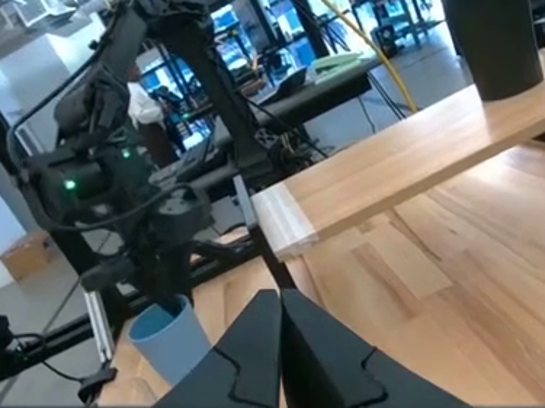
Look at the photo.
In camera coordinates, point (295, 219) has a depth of 0.470 meters.
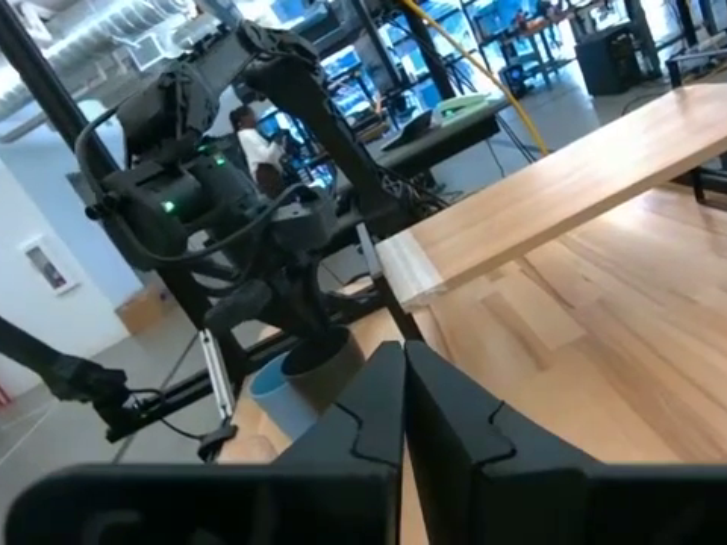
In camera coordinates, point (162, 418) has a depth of 0.878 meters.
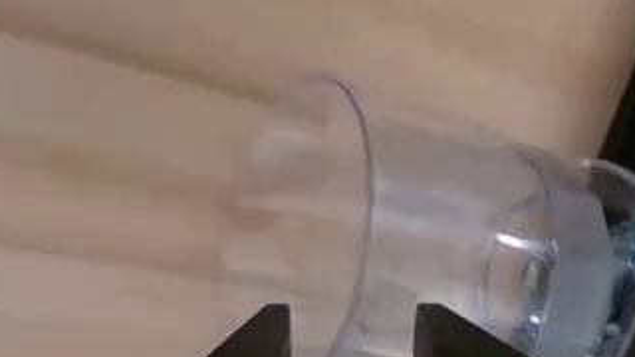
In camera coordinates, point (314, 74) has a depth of 0.170 meters.
